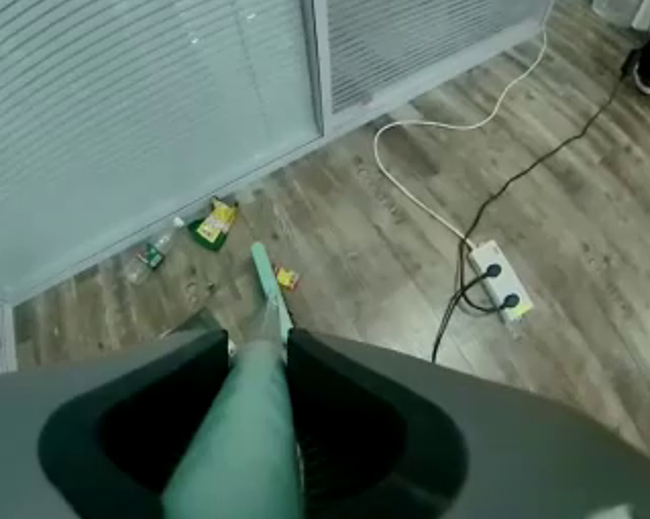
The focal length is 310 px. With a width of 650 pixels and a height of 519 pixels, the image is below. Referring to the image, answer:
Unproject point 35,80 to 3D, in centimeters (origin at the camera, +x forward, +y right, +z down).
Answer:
(33.2, -50.5, -29.6)

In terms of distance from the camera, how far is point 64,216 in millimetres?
633

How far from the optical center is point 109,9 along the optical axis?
31.7 centimetres

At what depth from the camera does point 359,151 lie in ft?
3.060

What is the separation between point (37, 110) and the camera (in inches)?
14.92

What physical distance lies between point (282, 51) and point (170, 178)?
0.447m

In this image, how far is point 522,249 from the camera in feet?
2.680

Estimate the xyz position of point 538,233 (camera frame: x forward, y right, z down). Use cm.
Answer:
(82.9, 61.0, -5.0)

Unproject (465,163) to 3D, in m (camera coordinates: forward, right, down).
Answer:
(0.907, 0.441, -0.275)

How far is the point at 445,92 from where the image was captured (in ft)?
3.298

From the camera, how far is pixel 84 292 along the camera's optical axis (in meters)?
0.796

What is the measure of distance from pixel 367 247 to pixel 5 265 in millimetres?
1065

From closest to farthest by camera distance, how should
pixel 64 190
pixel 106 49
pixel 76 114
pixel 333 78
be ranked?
pixel 106 49, pixel 76 114, pixel 64 190, pixel 333 78

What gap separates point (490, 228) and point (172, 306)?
89.4cm

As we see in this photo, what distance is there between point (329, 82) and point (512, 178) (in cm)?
62.6

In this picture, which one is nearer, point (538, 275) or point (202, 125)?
point (202, 125)

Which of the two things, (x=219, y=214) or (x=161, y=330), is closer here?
(x=161, y=330)

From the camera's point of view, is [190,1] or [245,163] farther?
[245,163]

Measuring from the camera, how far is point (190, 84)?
0.541 metres

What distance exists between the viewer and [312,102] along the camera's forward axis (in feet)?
2.631

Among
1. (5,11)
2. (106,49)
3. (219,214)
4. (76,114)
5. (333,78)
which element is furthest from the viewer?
(219,214)

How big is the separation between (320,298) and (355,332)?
11.8cm

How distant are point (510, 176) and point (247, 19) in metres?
0.860
